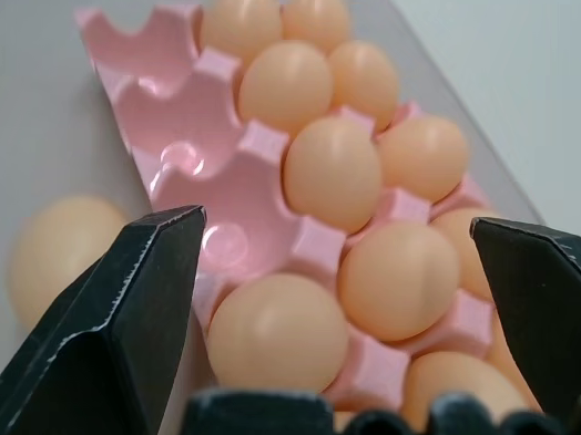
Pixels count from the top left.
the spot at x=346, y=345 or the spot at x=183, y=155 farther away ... the spot at x=183, y=155
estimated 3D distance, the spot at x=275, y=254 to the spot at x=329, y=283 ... 2.1 centimetres
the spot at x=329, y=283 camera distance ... 14.6 centimetres
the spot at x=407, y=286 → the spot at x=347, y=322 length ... 2.3 centimetres
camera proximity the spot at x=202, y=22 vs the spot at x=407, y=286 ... the spot at x=407, y=286
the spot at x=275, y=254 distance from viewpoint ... 15.1 centimetres
